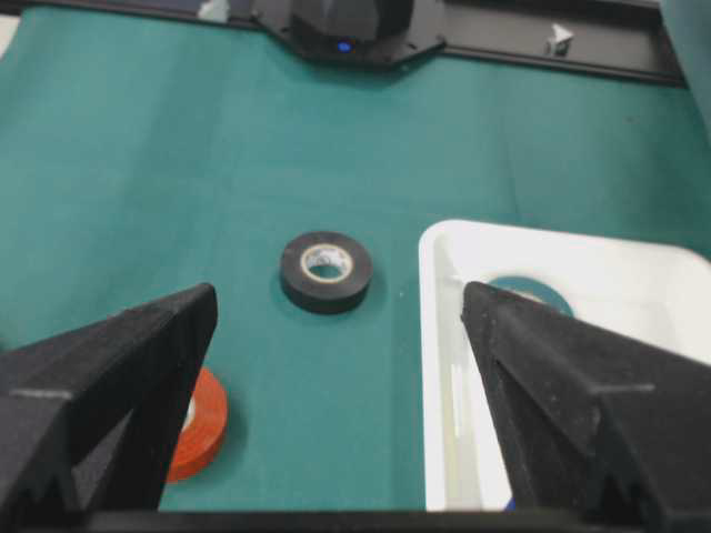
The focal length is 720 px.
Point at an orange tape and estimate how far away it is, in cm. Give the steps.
Pixel: (201, 439)
Endpoints: (188, 477), (218, 383)
Span in the image = √((218 - 188)² + (477 - 383)²) = 99 px
Physical span ≈ 5.6 cm
Distance = focal length · physical span / span in the image = 720 · 5.6 / 99 = 40.7 cm
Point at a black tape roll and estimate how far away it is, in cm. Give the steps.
Pixel: (324, 293)
Endpoints: (281, 272), (371, 272)
Span in the image = 371 - 281 = 90 px
Physical span ≈ 6.3 cm
Distance = focal length · physical span / span in the image = 720 · 6.3 / 90 = 50.4 cm
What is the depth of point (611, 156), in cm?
67.0
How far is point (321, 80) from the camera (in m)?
0.69
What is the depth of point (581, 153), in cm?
66.6
